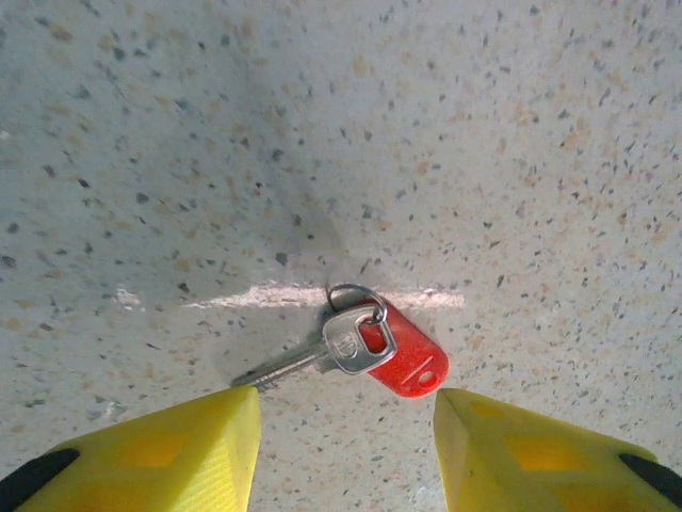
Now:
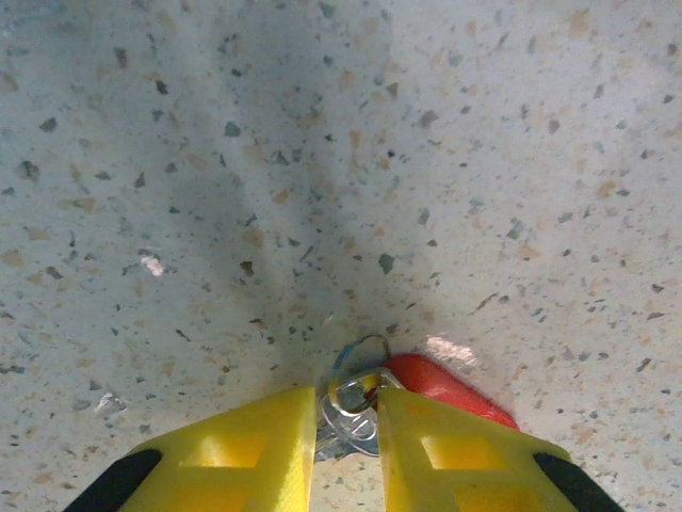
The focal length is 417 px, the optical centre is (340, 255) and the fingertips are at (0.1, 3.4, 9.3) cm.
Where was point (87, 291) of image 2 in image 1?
[74, 333]
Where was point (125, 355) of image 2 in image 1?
[115, 372]
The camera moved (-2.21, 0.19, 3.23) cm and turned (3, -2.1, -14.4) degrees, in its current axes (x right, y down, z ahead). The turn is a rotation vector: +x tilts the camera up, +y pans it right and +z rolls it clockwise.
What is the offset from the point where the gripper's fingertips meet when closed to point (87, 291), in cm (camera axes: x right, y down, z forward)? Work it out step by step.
Same point in image 1: (74, 333)
Lens distortion: small
With the camera's turn undone = (74, 333) rotated by (-3, 2.1, 14.4) degrees = (80, 288)
Shift in x = 80 - 87 = -7 px, too small to triangulate
Estimated depth ≈ 8.1 cm
Right of the camera = (x - centre x) · depth / focal length = (87 - 340) · 8.1 / 417 = -4.9 cm
Down from the camera = (y - centre y) · depth / focal length = (291 - 255) · 8.1 / 417 = 0.7 cm
Offset = (right, down, depth) - fingertips = (-4.9, 0.7, 8.1) - (0.1, 3.4, 9.3) = (-5.0, -2.7, -1.2) cm
Between the fingers? no
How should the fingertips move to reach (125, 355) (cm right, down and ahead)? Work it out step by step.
Same point in image 1: (115, 372)
Lens distortion: small
With the camera's turn undone = (115, 372) rotated by (-3, 2.1, 14.4) degrees = (107, 335)
Shift in y = 335 - 355 = -20 px
Pixels from centre = 335 - 255 = 80 px
Depth = (focal length · move down - pixels from centre · move ahead) / shift = (417 · 0.19 - 80 · 3.23) / (-20) = (79.23 - 258.4) / (-20) = -179.17 / (-20) = 9.0 cm
Right of the camera = (x - centre x) · depth / focal length = (125 - 340) · 9.0 / 417 = -4.6 cm
Down from the camera = (y - centre y) · depth / focal length = (355 - 255) · 9.0 / 417 = 2.2 cm
Offset = (right, down, depth) - fingertips = (-4.6, 2.2, 9.0) - (0.1, 3.4, 9.3) = (-4.7, -1.2, -0.3) cm
Between the fingers? maybe
